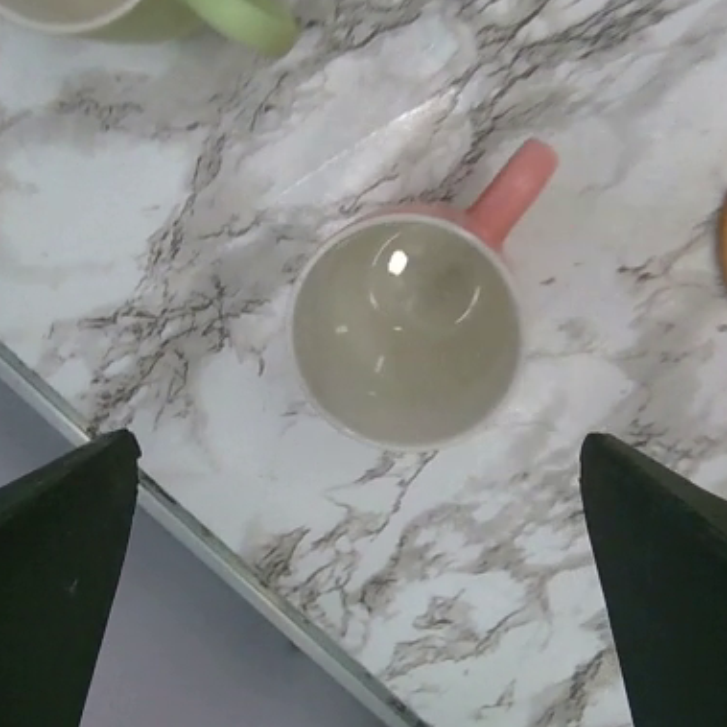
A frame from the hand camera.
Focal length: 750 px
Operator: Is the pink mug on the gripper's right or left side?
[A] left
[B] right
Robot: [B]
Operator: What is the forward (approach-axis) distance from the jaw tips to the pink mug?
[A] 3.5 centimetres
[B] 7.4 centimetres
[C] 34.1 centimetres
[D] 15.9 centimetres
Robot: [D]
